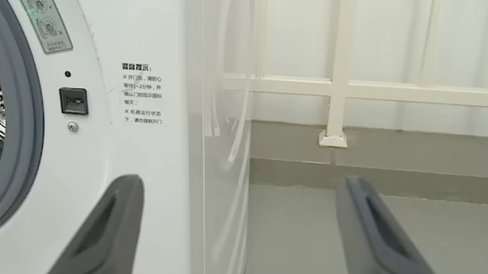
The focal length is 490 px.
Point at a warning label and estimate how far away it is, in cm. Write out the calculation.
Position in the image: (142, 82)
Edge pixels: (143, 64), (143, 123)
Size in pixels = 123 − 64 = 59 px
True size ≈ 4.4 cm
Depth = focal length × true size ÷ size in pixels = 490 × 4.4 ÷ 59 = 36.5 cm
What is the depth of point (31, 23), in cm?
36.2
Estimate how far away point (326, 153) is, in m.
1.144
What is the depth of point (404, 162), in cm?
111.2
